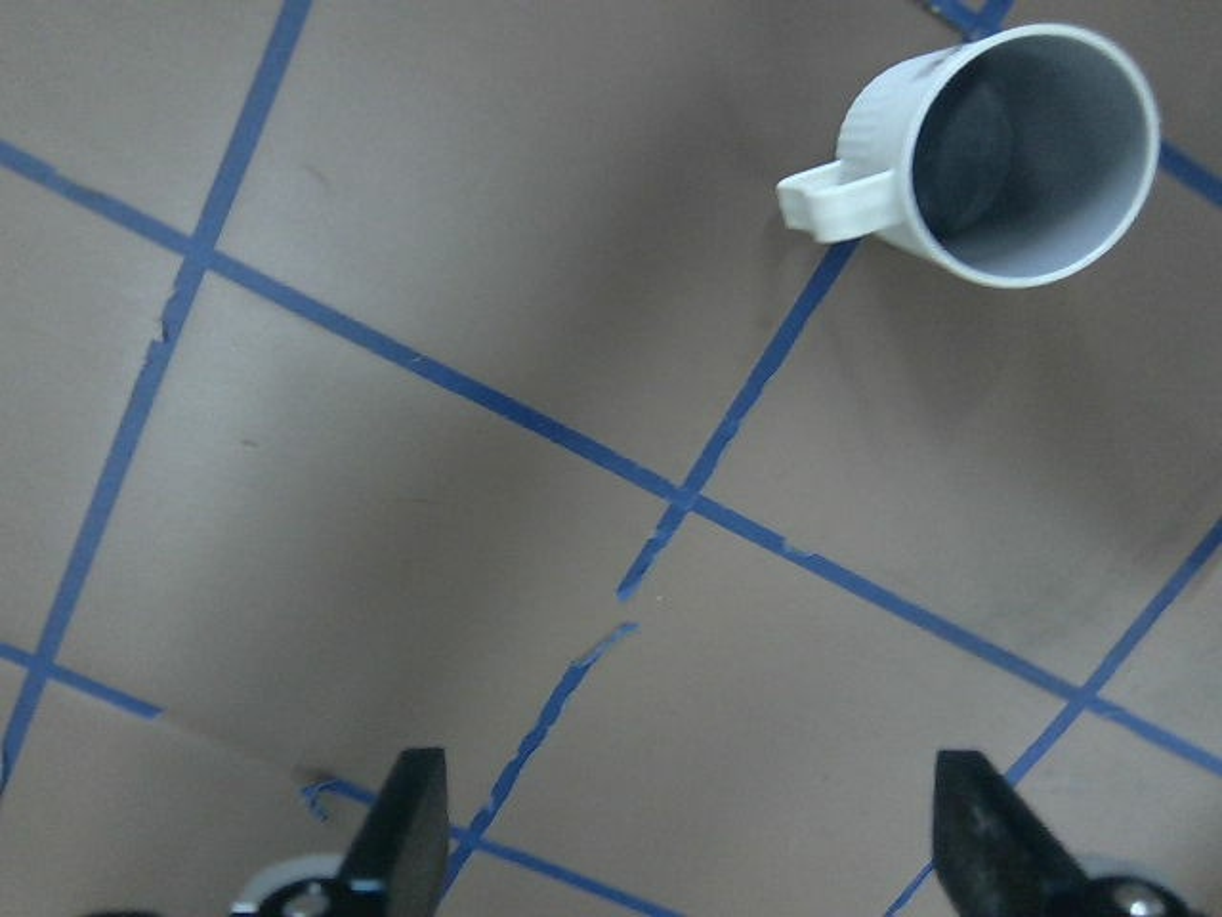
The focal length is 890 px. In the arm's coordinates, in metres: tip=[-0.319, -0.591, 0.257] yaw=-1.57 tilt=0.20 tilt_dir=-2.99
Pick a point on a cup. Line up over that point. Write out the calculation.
Cup: pixel (999, 157)
Going straight down, the gripper lands at: (628, 412)
Gap right in the image ~ 0.160 m
Gap up in the image ~ 0.108 m
Image right, in the arm's axes = (cos(yaw), sin(yaw)) = (cos(-1.57), sin(-1.57)) = (0.001, -1.000)
Image up, in the arm's axes = (-sin(yaw), cos(yaw)) = (1.000, 0.001)
Move = gap right * image right + gap up * image up = 0.160 * (0.001, -1.000) + 0.108 * (1.000, 0.001) = (0.108, -0.160) m
New position = tip + move = (-0.319, -0.591) + (0.108, -0.160) = (-0.211, -0.751) m
Distance to move = sqrt(0.108**2 + (-0.160)**2) = 0.193 m
Lined up to begin with (within 0.02 m)? 0.193 >= 0.02, so no
